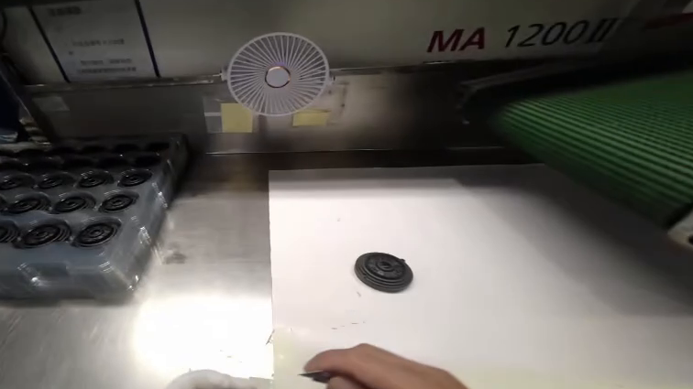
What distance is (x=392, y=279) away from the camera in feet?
1.261

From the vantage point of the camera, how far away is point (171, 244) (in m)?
0.375

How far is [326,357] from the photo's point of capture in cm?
21.9

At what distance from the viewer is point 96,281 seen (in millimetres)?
259

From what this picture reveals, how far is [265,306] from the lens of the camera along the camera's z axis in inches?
12.89

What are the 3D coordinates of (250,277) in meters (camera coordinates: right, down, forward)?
(-0.118, 0.141, 0.356)

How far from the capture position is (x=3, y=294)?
9.29 inches

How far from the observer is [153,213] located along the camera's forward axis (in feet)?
1.213

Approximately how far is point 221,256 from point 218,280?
0.046 metres

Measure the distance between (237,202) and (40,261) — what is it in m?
0.303

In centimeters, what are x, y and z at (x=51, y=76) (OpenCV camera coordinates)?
(-60.8, -33.8, 42.2)

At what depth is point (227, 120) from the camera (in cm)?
56.3

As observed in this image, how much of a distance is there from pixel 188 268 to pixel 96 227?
0.145 m

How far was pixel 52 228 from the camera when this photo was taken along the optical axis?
28.0cm

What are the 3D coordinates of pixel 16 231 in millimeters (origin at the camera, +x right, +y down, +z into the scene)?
(-425, 72, 262)

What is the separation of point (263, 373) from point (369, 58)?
67.7 centimetres
